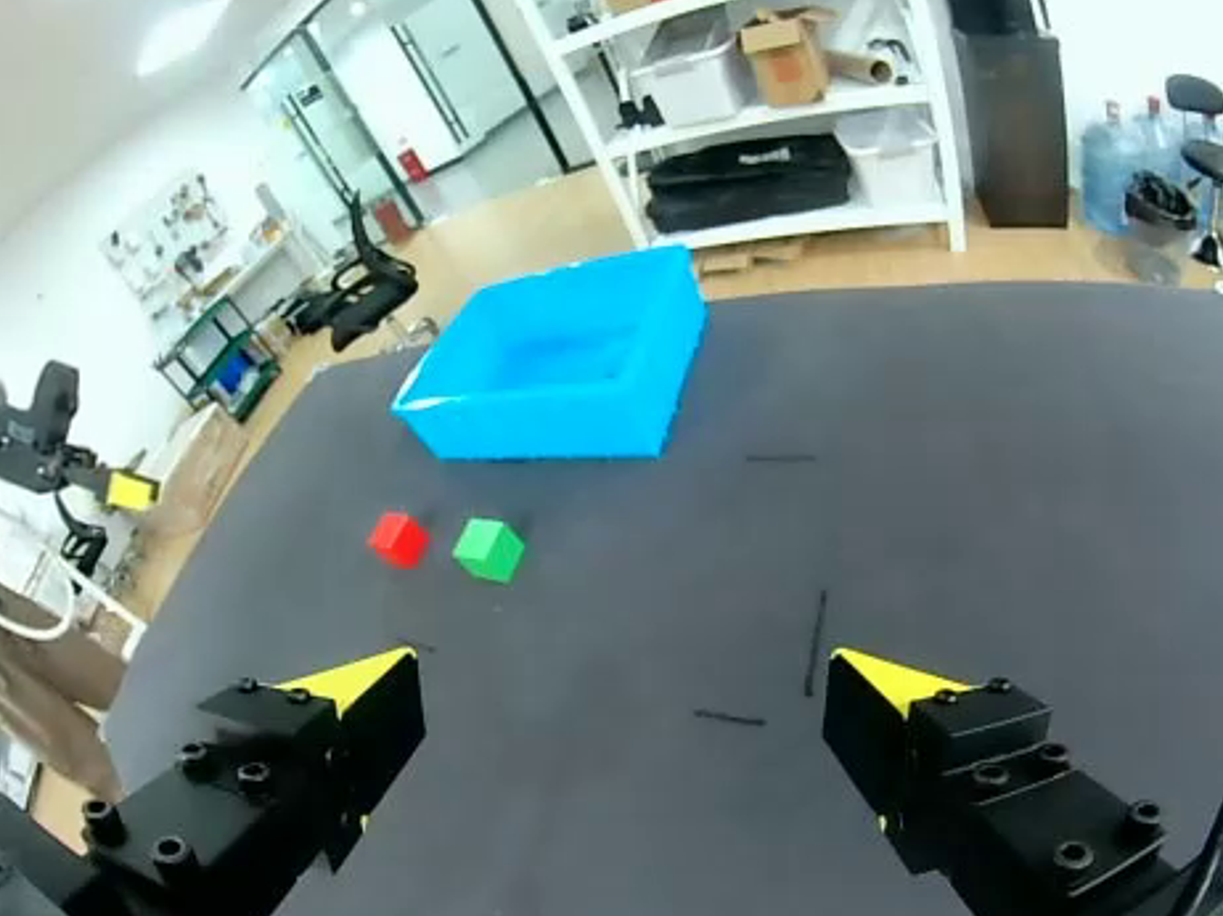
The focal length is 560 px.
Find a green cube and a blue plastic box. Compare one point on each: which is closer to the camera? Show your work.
Green cube: at (485, 549), depth ≈ 35.1 cm
Blue plastic box: at (554, 356), depth ≈ 51.7 cm
Depths: 35.1 < 51.7
Closer to the camera: green cube
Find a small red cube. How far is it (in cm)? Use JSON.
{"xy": [395, 538], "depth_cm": 39.7}
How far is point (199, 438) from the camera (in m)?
2.655
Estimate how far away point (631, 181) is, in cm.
184.7
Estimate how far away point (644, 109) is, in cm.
159.3
